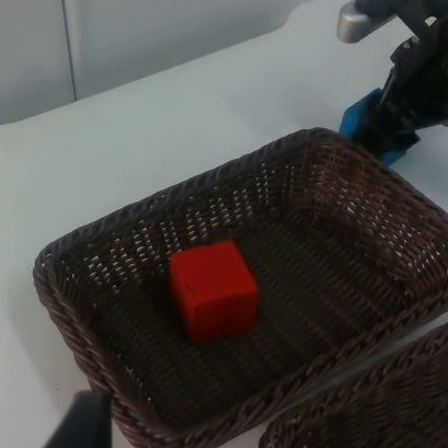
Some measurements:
Comparing the blue cube at pixel [353, 119] with the red cube at pixel [214, 290], the nearer to the camera is the red cube.
The red cube at pixel [214, 290] is roughly 5.8 centimetres across.
The actual distance between the blue cube at pixel [353, 119] and the red cube at pixel [214, 290] is close to 24.9 centimetres.
